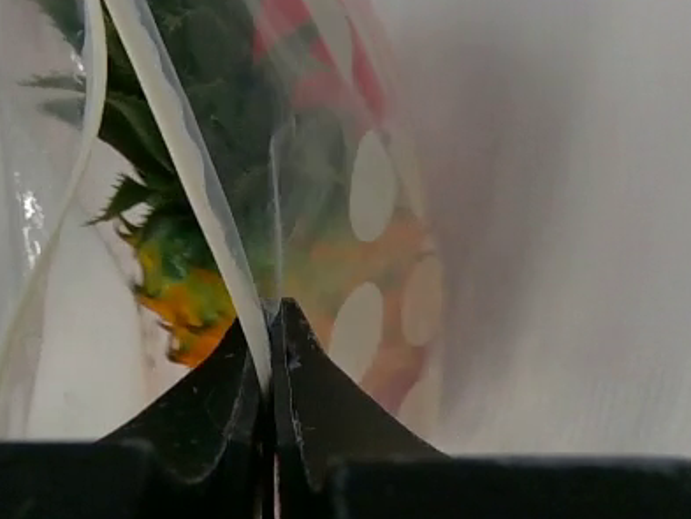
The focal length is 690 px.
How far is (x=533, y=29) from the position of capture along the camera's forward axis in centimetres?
34.1

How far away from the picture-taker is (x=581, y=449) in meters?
0.313

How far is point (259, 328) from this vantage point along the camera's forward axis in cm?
12.1

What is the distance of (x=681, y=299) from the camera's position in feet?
0.994

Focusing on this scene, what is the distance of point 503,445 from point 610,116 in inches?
6.24

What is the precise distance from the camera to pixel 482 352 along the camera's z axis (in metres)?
0.335

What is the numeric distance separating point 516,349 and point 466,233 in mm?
60

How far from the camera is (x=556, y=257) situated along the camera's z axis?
32.5 centimetres

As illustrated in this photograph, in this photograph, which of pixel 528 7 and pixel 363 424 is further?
pixel 528 7

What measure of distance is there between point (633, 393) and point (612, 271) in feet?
0.172

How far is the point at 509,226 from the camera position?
1.102ft

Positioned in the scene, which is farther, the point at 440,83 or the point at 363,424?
the point at 440,83

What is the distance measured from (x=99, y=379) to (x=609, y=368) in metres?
0.293

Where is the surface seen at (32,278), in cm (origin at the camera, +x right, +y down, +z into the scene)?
(-21.1, 1.3, 44.9)

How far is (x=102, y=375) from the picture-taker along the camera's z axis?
0.424m

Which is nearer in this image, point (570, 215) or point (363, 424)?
point (363, 424)

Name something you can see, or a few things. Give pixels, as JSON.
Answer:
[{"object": "pineapple", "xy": [211, 55]}]

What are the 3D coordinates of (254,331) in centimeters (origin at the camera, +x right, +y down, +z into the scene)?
(-1.6, 1.2, 11.9)
